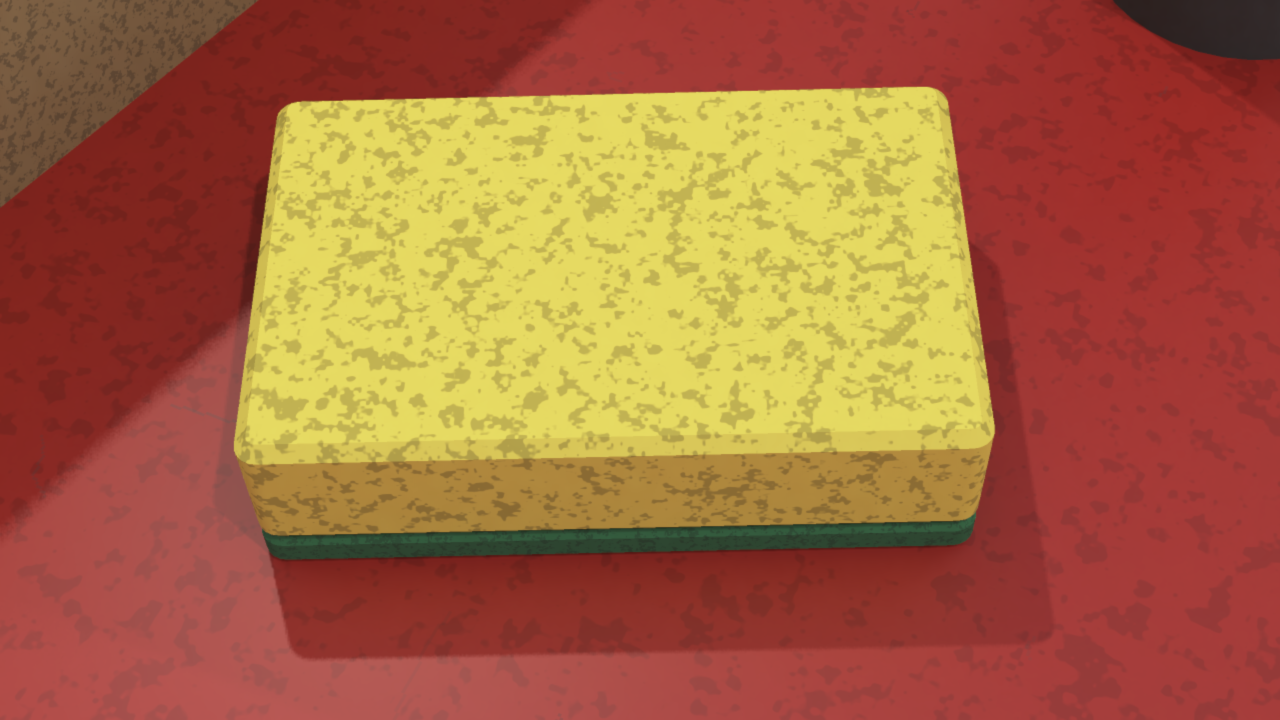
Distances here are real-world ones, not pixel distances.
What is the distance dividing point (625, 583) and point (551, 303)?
4.3 centimetres

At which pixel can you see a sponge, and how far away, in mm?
[614,326], 283 mm

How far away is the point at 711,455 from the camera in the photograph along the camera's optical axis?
0.27m

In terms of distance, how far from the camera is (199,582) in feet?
0.96

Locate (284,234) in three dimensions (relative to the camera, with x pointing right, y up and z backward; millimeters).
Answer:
(-54, 19, -295)

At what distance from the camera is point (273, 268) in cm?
29.1

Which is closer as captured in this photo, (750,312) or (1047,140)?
(750,312)

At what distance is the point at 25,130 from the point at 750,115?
0.410 feet

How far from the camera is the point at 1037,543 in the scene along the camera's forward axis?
0.965 ft

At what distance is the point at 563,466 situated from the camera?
27.4 cm

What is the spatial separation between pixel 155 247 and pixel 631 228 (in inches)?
3.52

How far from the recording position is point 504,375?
0.915 ft

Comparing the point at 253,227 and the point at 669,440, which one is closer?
the point at 669,440

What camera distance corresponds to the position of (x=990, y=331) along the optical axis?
1.043ft

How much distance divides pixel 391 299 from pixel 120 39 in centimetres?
9.0

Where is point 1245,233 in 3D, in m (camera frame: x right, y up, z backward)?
(0.102, 0.021, -0.329)

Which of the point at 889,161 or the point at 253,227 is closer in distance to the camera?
the point at 889,161

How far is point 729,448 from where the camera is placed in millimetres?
272
